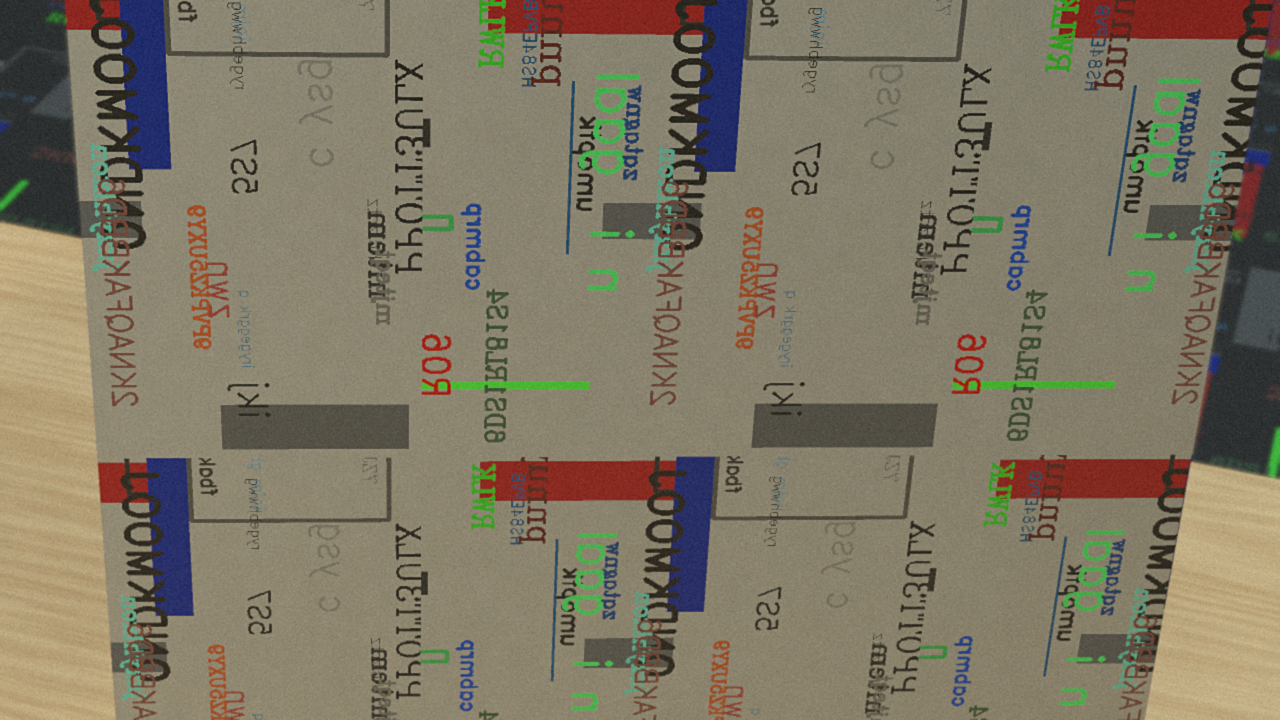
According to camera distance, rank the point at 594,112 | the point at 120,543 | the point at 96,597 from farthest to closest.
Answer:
the point at 96,597
the point at 120,543
the point at 594,112

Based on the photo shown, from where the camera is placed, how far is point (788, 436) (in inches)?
17.49

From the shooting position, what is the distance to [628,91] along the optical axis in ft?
1.344

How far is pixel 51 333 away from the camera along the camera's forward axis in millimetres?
679

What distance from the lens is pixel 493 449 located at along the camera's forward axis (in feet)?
1.450

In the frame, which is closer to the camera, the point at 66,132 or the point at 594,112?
the point at 594,112

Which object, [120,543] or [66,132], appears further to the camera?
[66,132]

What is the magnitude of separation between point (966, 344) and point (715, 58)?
62mm

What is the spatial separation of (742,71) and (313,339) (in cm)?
7.5

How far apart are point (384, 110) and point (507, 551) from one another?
0.260ft

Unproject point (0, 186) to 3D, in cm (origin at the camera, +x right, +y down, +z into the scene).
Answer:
(-43.6, -11.8, 200.1)

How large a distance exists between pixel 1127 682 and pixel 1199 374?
0.060 m

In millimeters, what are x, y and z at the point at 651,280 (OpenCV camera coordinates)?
(2, -12, 427)

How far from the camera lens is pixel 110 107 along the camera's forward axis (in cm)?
40.6

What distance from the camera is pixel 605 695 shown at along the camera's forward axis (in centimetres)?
47.0

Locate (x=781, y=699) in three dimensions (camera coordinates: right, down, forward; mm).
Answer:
(23, 55, 473)

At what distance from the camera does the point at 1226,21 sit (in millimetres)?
410

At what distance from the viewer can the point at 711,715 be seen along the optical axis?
1.554 feet

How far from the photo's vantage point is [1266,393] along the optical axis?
1.856 meters

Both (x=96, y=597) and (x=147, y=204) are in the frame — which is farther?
(x=96, y=597)

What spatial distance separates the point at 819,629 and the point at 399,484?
0.072m

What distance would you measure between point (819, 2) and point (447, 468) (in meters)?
0.093

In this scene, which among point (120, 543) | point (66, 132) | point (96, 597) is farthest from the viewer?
point (66, 132)
